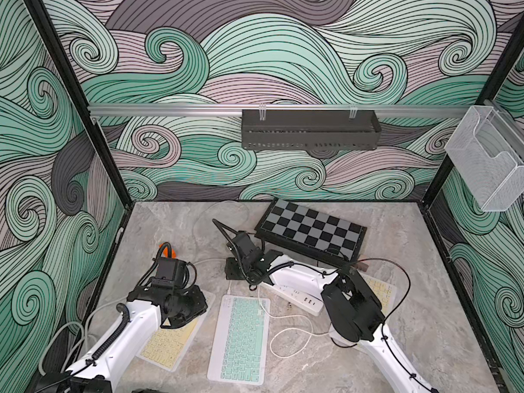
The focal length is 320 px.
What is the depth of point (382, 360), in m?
0.636
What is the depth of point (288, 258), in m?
0.759
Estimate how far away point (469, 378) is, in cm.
82.5
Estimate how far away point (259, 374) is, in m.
0.826
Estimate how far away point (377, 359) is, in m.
0.645
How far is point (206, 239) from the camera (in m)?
1.128
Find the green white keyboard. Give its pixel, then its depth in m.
(239, 355), 0.855 m
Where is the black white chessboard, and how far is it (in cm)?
(284, 222), 112.1 cm
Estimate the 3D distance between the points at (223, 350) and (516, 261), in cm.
83.2
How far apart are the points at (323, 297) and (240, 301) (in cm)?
41.6
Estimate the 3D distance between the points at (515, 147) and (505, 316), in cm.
46.3
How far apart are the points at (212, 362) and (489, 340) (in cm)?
81.5
